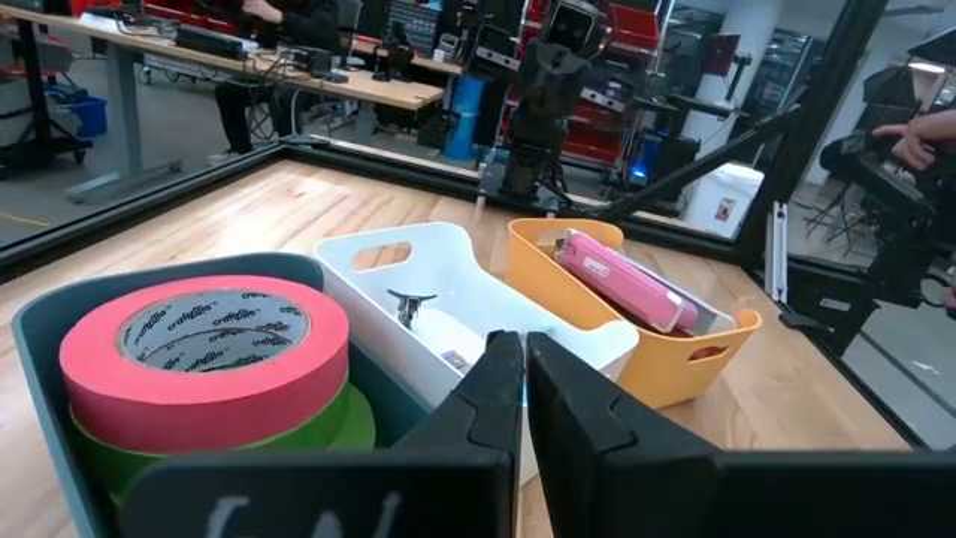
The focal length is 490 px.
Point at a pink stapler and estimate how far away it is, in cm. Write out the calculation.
Location: (592, 262)
Edge pixels: (561, 241), (689, 326)
Apparent size = √((689 − 561)² + (326 − 241)²) = 154 px
Real size ≈ 14.4 cm
Distance = focal length × real size ÷ apparent size = 490 × 14.4 ÷ 154 = 45.8 cm
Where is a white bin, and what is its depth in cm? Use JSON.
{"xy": [725, 189], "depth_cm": 343.0}
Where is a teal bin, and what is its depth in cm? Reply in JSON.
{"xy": [45, 320], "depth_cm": 21.1}
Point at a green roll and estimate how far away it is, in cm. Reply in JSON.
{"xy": [114, 464], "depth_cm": 19.0}
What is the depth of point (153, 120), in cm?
359.6
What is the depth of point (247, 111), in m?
2.859
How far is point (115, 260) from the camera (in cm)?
40.5
